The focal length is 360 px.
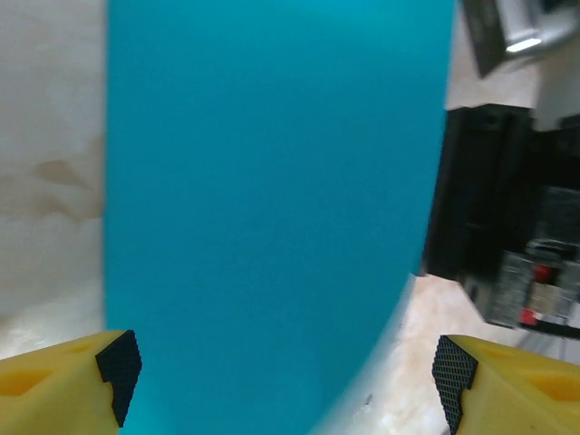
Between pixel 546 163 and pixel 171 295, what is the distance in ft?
0.445

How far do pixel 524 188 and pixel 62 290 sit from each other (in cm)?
14.8

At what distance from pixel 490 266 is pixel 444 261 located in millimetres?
20

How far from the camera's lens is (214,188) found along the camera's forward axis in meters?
0.140

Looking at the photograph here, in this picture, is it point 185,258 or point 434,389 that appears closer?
point 185,258

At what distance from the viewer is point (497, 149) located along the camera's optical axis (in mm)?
121

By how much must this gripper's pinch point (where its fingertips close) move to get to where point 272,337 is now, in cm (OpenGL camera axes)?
(-0.6, -2.2, -7.9)

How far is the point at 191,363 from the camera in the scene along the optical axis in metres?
0.146

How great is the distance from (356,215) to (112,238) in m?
0.116

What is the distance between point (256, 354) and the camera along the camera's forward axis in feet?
0.549

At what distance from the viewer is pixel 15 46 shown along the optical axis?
96 mm

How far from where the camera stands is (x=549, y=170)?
108mm

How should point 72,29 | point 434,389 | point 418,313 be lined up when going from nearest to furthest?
point 72,29 → point 418,313 → point 434,389

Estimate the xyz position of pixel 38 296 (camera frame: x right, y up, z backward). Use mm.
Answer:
(-75, -23, -108)

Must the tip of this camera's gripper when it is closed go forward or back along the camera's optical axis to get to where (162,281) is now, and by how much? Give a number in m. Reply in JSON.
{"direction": "forward", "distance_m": 0.039}

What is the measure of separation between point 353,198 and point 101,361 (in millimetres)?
136

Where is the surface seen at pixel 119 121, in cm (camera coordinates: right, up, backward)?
(-5.3, 3.2, -11.5)

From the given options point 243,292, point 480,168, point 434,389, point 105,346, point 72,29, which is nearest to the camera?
point 105,346

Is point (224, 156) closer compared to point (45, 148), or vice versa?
point (45, 148)

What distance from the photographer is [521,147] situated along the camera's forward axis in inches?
4.60

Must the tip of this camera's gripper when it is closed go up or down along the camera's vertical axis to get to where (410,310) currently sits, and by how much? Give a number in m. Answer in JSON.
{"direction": "down", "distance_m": 0.030}

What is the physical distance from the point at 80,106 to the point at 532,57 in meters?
0.157

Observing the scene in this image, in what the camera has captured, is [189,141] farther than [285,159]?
No

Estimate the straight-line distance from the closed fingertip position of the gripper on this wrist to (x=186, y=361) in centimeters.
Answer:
6.9

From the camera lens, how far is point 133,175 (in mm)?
120

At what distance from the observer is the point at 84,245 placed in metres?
0.114

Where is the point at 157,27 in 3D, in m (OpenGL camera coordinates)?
(-0.042, 0.064, -0.118)
